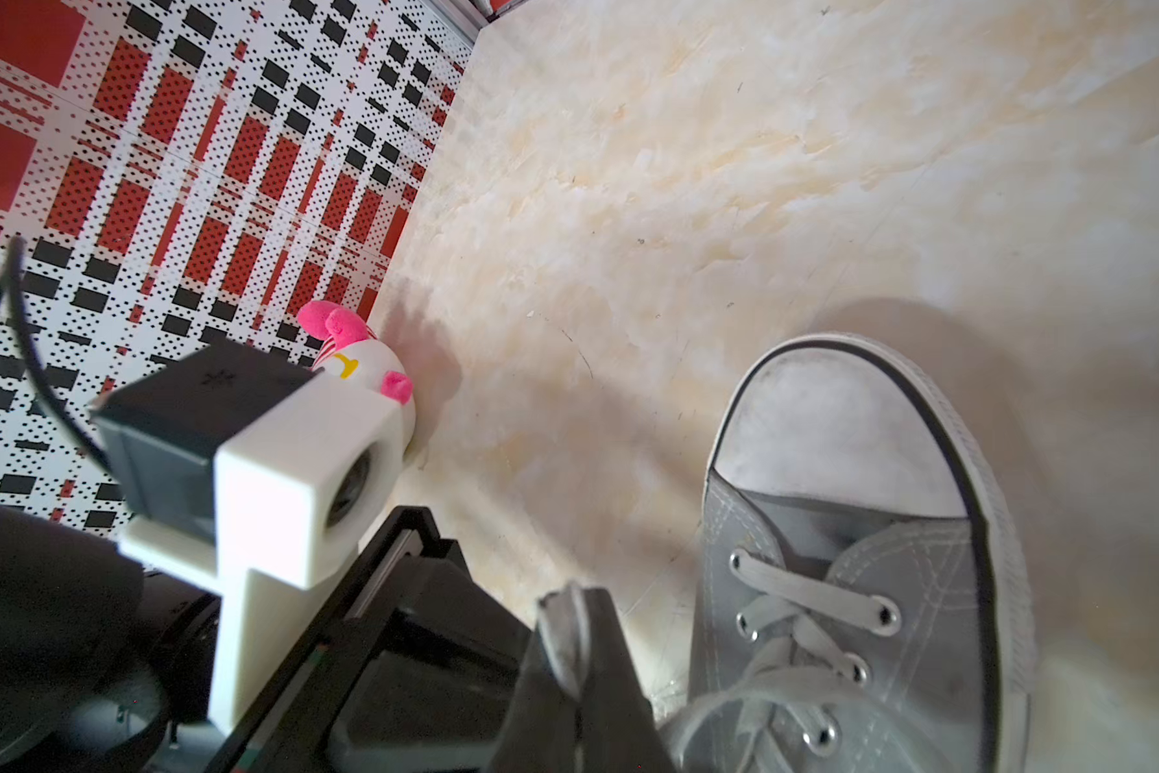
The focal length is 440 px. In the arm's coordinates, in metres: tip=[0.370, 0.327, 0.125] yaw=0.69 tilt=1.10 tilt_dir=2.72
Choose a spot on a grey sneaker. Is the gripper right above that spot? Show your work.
Grey sneaker: at (864, 661)
Spot straight below the gripper: (717, 622)
Error right in the picture ≈ 0.040 m
Error up in the picture ≈ -0.007 m
Picture right, in the arm's axes = (cos(yaw), sin(yaw)) = (cos(0.69), sin(0.69)) = (0.771, 0.637)
Picture up, in the arm's axes = (-sin(yaw), cos(yaw)) = (-0.637, 0.771)
Move = error right · picture right + error up · picture up = 0.040 · (0.771, 0.637) + (-0.007) · (-0.637, 0.771) = (0.035, 0.020) m
Target = tip + move = (0.370, 0.327) + (0.035, 0.020) = (0.405, 0.347) m
Length of the move = √(0.035² + 0.020²) = 0.040 m
Lined up (within 0.02 m)? 0.040 ≥ 0.02, so no
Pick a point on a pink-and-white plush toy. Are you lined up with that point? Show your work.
Pink-and-white plush toy: at (354, 355)
Spot straight below the gripper: (717, 622)
Error right in the picture ≈ -0.277 m
Error up in the picture ≈ 0.181 m
Picture right, in the arm's axes = (cos(yaw), sin(yaw)) = (cos(0.69), sin(0.69)) = (0.771, 0.637)
Picture up, in the arm's axes = (-sin(yaw), cos(yaw)) = (-0.637, 0.771)
Move = error right · picture right + error up · picture up = -0.277 · (0.771, 0.637) + 0.181 · (-0.637, 0.771) = (-0.329, -0.037) m
Target = tip + move = (0.370, 0.327) + (-0.329, -0.037) = (0.041, 0.290) m
Length of the move = √((-0.329)² + (-0.037)²) = 0.331 m
Lined up (within 0.02 m)? 0.331 ≥ 0.02, so no
